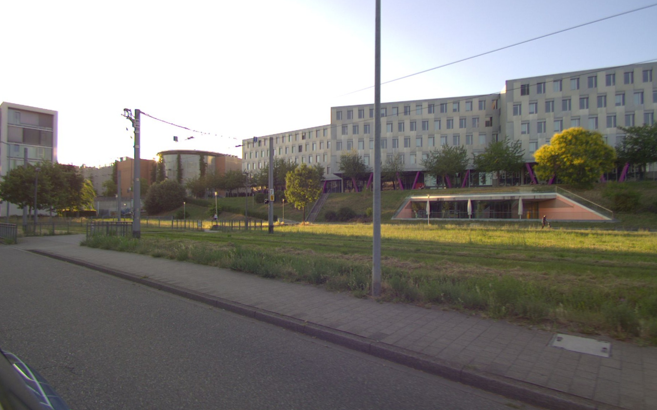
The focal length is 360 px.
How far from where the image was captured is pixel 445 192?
66.0 m

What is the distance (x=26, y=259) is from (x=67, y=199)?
57.4m

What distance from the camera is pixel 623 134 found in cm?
6471

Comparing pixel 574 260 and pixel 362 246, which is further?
pixel 362 246

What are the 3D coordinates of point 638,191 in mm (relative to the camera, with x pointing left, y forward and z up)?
(-38293, 45104, 1654)

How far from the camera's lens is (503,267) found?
792cm

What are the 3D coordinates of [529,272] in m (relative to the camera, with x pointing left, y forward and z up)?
(-4.06, 7.33, -1.32)

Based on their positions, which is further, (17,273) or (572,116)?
(572,116)

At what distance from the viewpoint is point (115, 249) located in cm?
1335

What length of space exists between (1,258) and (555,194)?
205ft

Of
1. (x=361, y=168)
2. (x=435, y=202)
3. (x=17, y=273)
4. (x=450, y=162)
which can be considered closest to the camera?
(x=17, y=273)

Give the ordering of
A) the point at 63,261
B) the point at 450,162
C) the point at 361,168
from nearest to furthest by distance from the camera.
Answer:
the point at 63,261
the point at 450,162
the point at 361,168

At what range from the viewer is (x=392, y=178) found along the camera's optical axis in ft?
258

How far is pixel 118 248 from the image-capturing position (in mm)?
13171

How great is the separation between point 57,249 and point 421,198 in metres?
59.0

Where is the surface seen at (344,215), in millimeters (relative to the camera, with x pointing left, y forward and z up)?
(-2834, 63519, -1866)

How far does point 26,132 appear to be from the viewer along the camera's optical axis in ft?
249

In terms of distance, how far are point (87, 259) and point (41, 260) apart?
2.33 m

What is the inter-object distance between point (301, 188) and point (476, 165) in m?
46.8

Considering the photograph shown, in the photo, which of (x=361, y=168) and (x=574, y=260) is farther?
(x=361, y=168)

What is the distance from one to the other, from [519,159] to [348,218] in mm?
30854

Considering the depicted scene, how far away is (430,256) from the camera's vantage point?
32.9 feet

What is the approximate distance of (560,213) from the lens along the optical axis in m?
47.8
